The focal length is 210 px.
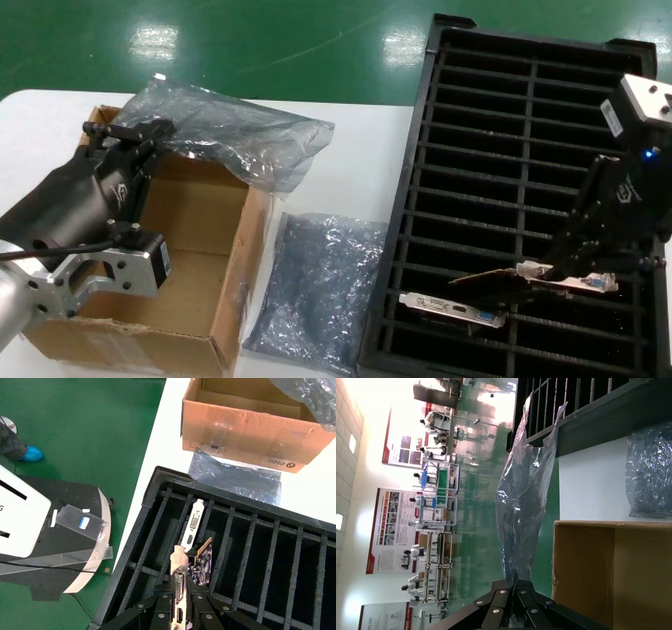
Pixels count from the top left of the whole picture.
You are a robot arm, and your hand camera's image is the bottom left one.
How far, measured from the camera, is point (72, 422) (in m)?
1.552

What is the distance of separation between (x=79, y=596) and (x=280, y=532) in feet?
3.475

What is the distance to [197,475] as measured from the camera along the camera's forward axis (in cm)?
51.5

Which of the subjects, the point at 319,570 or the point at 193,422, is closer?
the point at 319,570

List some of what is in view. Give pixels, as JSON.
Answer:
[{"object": "bracket", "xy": [179, 580]}, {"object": "dark board", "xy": [200, 559]}]

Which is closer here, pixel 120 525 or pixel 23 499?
pixel 23 499

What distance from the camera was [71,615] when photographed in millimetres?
1042

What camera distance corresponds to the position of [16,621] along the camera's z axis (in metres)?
1.037

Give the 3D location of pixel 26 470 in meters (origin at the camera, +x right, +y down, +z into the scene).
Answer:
(-0.951, -0.221, 1.394)

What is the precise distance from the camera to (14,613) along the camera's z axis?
1.051m

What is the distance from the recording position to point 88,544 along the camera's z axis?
3.041 ft

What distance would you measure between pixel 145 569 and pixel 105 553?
2.046 ft

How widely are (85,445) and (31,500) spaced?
72.7cm

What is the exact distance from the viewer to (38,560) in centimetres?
90.0

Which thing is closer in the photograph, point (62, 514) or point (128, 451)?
point (62, 514)

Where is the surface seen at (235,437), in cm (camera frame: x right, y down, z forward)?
(15.6, -15.2, 47.6)

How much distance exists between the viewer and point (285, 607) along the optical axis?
0.331 meters

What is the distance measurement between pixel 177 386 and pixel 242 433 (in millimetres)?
328
